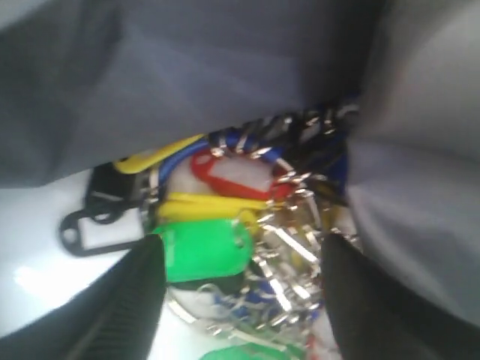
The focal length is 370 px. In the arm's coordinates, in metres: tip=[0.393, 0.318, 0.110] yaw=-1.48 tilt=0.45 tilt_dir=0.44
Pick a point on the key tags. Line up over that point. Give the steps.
Key tags: pixel (206, 248)
Where the gripper would land: (256, 249)
Offset right in the image ~ -0.020 m
Offset up in the image ~ 0.000 m
Image right, in the arm's axes = (cos(yaw), sin(yaw)) = (cos(-1.48), sin(-1.48)) = (0.091, -0.996)
Image up, in the arm's axes = (-sin(yaw), cos(yaw)) = (0.996, 0.091)
Move = offset right * image right + offset up * image up = -0.020 * (0.091, -0.996) + 0.000 * (0.996, 0.091) = (-0.002, 0.020) m
Goal = tip + move = (0.393, 0.318) + (-0.002, 0.020) = (0.391, 0.338) m
Distance to move = sqrt((-0.002)**2 + 0.020**2) = 0.02010 m
Lined up before moving (within 0.02 m)? 0.02010 >= 0.02, so no
